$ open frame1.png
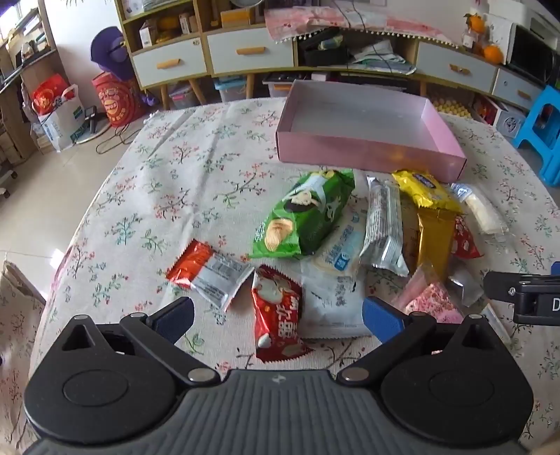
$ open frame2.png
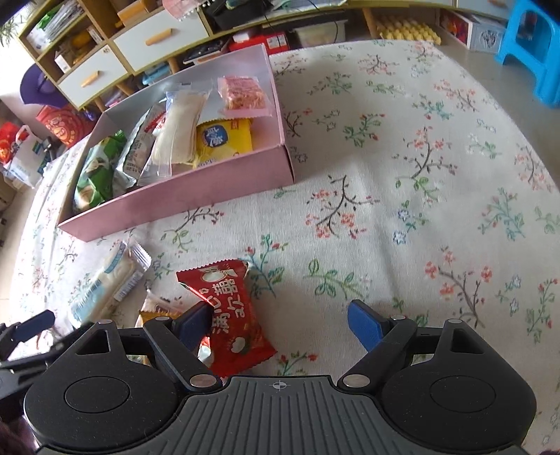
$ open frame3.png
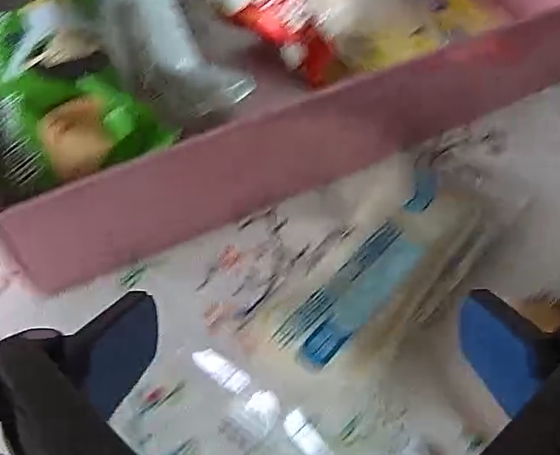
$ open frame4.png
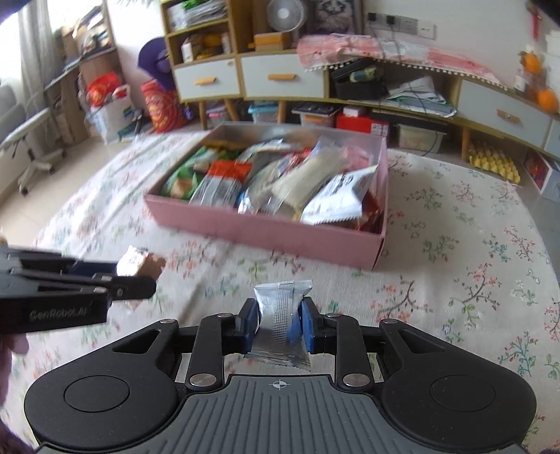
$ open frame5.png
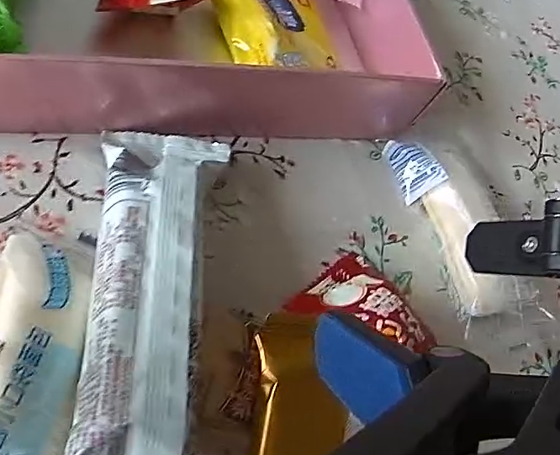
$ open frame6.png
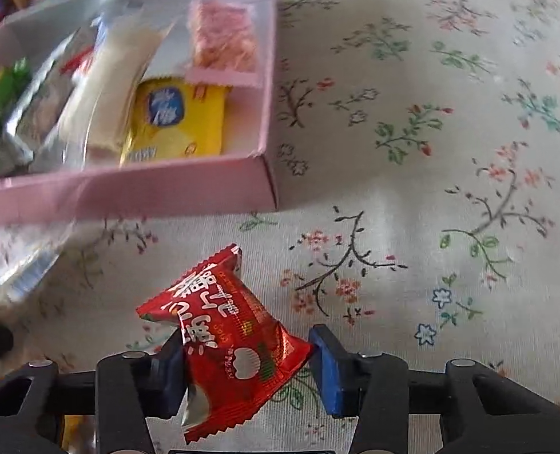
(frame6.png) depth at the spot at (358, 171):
0.211 metres.
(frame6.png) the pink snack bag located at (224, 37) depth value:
0.223 metres.
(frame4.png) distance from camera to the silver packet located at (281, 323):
0.125 metres.
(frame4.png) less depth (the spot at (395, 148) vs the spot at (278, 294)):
The spot at (278, 294).
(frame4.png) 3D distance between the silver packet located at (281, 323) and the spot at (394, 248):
0.166 metres.
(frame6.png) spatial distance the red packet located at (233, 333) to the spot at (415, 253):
0.100 metres.
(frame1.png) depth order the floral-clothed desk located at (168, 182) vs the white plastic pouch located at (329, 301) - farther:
The floral-clothed desk.
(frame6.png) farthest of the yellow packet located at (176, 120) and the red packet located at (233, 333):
The yellow packet.
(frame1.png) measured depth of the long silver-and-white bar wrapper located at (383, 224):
0.205 metres.
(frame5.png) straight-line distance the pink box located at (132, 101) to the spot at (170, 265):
0.071 metres.
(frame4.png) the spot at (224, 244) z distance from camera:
0.261 metres.
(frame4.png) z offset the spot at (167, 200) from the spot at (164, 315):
0.042 metres.
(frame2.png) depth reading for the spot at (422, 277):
0.151 metres.
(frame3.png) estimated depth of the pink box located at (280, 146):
0.201 metres.
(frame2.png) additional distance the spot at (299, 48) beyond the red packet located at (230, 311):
0.734 metres.
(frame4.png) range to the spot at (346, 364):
0.064 metres.
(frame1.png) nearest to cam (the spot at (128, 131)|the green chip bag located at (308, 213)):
The green chip bag located at (308, 213).
